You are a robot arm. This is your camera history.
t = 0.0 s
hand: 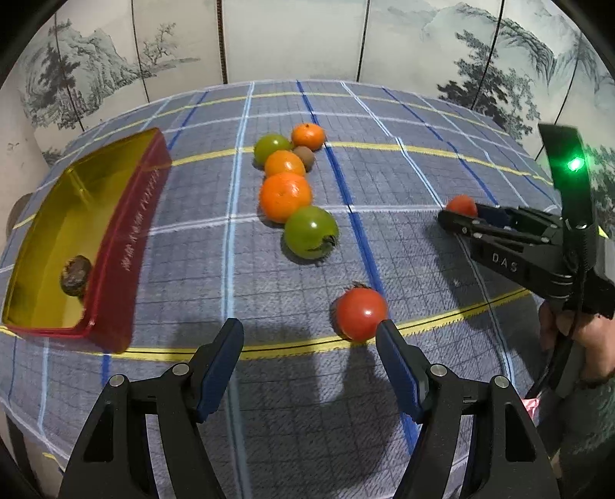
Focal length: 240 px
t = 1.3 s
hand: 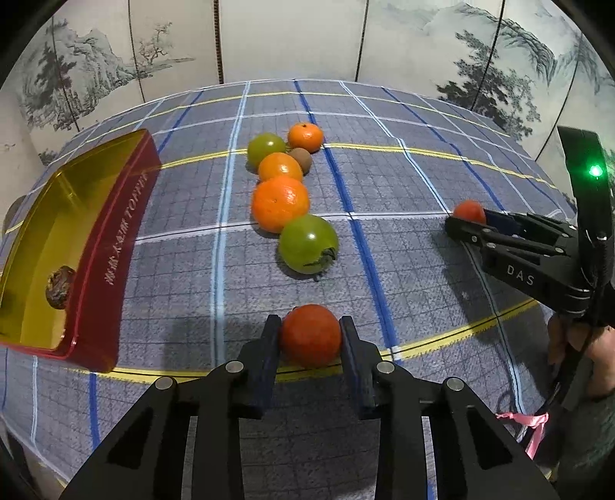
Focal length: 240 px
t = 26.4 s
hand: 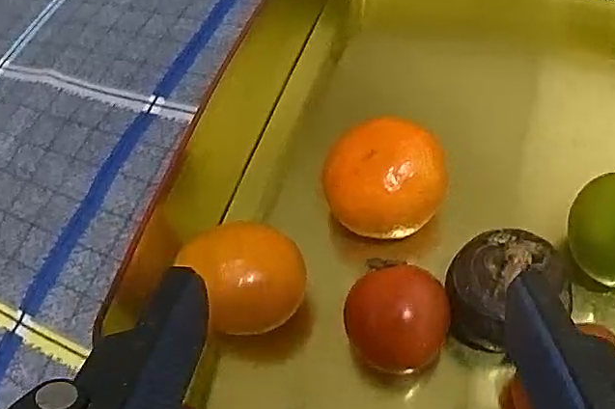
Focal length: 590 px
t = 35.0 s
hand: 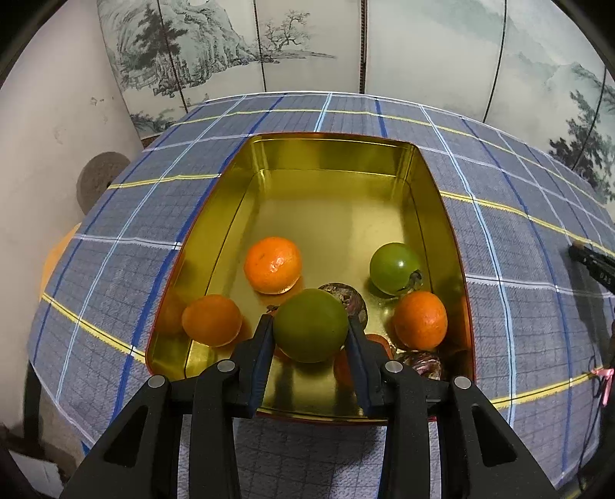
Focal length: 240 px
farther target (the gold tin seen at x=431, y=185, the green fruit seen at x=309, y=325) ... the gold tin
